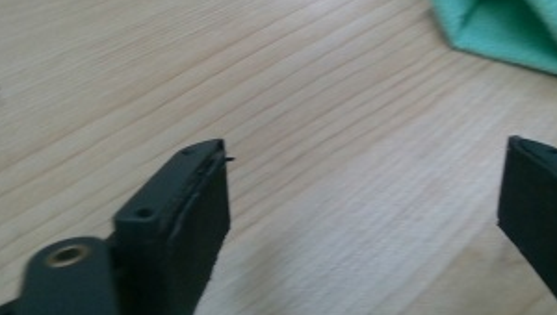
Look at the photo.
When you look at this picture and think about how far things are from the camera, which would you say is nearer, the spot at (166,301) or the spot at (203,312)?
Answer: the spot at (166,301)
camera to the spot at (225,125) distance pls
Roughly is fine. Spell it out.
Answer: sixteen centimetres
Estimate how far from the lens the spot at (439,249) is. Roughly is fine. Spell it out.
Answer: twelve centimetres
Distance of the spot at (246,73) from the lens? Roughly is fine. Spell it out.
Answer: seventeen centimetres
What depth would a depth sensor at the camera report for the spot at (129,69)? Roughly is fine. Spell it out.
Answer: eighteen centimetres
